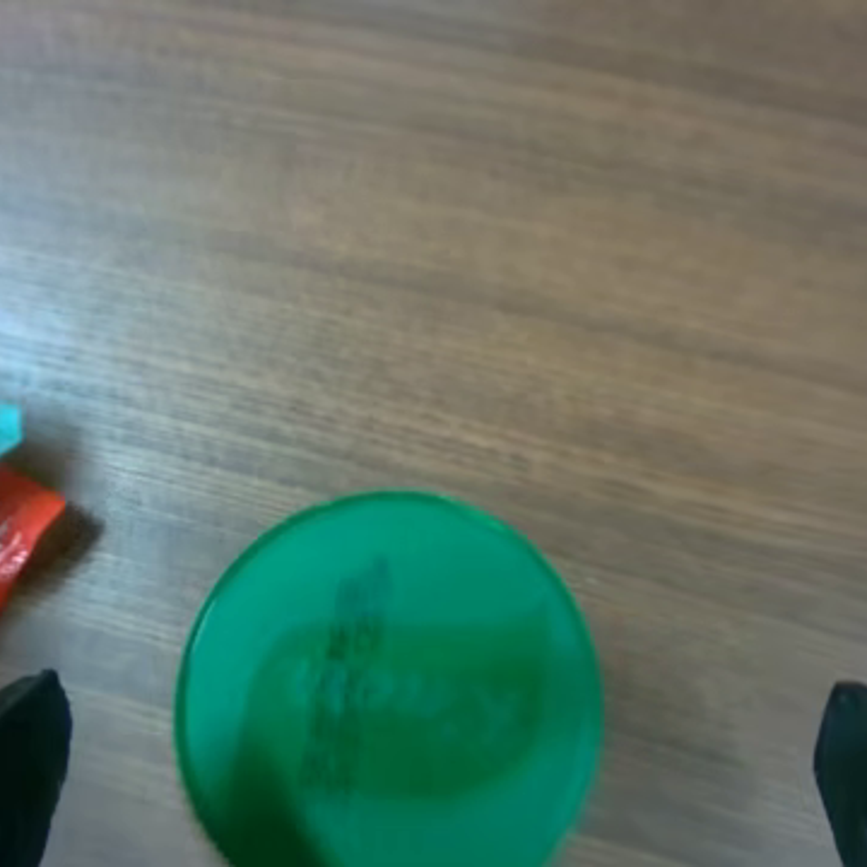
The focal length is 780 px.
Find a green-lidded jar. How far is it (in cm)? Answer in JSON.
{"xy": [388, 726], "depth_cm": 11.9}
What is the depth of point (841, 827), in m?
0.089
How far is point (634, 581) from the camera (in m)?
0.209
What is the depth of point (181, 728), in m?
0.119
